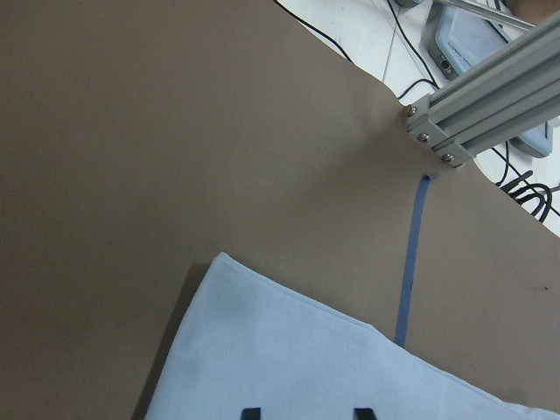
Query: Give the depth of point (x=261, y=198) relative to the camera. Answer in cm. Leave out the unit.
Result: 25.6
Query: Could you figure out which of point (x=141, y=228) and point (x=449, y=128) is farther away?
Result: point (x=449, y=128)
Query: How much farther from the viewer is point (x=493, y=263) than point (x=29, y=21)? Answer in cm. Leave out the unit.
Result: 15.8
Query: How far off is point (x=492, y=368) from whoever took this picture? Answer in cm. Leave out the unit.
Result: 32.3
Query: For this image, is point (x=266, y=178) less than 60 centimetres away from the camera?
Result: Yep.
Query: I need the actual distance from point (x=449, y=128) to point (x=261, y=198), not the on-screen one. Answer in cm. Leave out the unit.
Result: 18.5
